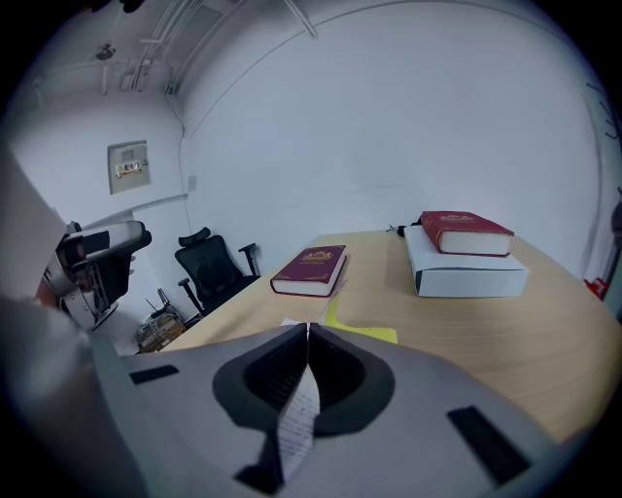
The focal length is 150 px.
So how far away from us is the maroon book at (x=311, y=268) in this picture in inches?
14.7

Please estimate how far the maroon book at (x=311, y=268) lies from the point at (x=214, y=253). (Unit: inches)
53.5

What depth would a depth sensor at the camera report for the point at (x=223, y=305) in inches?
14.3

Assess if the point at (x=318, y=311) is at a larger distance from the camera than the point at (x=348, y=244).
No.

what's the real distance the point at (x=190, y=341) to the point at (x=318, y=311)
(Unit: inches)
11.7

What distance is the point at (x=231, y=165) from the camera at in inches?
39.6

